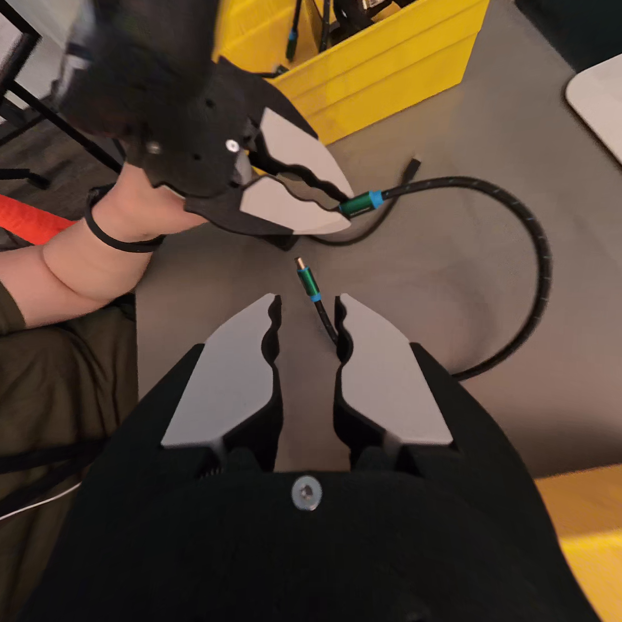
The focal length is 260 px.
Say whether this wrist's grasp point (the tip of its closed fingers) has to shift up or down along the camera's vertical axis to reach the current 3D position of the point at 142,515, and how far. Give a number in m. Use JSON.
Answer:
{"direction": "down", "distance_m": 0.044}

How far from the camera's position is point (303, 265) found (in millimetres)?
218

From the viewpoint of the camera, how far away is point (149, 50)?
2.81 inches

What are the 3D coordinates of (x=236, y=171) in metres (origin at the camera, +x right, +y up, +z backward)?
(-0.047, 0.087, -0.164)

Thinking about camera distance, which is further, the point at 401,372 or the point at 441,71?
the point at 441,71

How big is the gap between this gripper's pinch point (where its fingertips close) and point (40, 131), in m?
3.24

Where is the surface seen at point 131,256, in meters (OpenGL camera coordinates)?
(-0.204, 0.062, -0.297)

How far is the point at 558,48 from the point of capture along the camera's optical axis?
0.28 meters

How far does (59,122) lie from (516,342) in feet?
3.58

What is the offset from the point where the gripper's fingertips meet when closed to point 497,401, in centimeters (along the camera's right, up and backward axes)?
(15.8, -8.3, -7.4)

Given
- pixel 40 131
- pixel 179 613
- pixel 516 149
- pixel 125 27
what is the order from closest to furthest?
pixel 179 613 < pixel 125 27 < pixel 516 149 < pixel 40 131

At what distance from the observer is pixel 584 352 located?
210mm

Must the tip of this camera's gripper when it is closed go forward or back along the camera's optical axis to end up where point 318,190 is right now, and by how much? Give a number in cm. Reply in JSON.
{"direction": "forward", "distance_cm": 17.8}

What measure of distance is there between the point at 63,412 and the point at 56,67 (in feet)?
9.12

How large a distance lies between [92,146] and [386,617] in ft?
3.58

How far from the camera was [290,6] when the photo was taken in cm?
34.6

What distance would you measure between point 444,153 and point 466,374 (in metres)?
0.24

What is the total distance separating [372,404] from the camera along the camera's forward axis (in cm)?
7.2

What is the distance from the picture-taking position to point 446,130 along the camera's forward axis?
0.29 meters

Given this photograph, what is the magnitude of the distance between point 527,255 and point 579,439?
154 mm

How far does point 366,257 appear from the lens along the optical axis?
0.28 metres

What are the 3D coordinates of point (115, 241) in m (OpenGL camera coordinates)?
(-0.182, 0.065, -0.243)

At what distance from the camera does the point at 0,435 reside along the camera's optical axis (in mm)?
267

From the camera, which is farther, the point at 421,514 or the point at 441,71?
the point at 441,71

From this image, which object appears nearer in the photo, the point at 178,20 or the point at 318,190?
the point at 178,20

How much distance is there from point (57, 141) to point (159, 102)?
2925 millimetres

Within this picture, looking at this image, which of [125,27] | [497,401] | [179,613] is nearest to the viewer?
[179,613]
